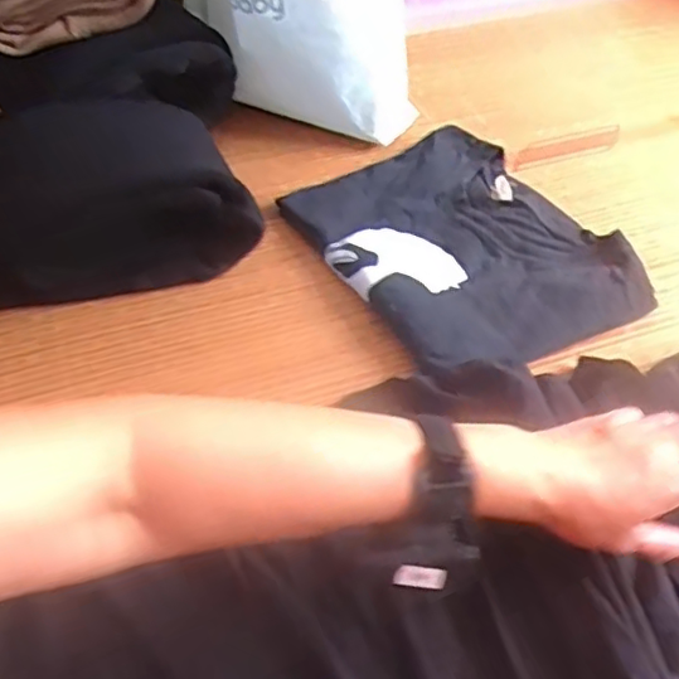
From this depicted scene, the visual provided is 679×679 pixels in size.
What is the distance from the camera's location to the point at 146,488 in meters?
0.31

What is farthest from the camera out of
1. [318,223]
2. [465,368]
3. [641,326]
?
[318,223]

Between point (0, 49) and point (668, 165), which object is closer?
point (0, 49)

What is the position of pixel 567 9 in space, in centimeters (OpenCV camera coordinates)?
(35.5, -51.4, 111.5)

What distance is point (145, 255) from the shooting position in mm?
632

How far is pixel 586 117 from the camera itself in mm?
912

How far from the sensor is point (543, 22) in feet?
3.60

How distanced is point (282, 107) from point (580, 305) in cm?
43.4

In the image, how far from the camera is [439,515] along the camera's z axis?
384 mm

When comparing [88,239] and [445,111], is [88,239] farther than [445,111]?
No

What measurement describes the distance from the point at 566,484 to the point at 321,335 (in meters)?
0.30

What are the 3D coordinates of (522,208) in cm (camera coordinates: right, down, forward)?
(18.6, -13.3, 73.3)

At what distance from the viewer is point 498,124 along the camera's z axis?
0.91 metres

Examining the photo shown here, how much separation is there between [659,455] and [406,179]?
0.45m

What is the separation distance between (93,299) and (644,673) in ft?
1.70

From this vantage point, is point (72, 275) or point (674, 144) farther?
point (674, 144)

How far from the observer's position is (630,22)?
109.7 centimetres

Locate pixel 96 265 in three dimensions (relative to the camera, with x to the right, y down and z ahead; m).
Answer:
(-0.213, -0.065, 0.630)

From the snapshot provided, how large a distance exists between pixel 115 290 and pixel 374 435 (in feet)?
1.22

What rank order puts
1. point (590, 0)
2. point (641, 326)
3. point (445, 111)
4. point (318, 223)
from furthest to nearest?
point (590, 0) > point (445, 111) > point (318, 223) > point (641, 326)

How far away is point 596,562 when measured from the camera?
0.45 metres

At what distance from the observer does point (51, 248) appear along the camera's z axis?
612 mm

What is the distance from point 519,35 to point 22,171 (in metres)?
0.75
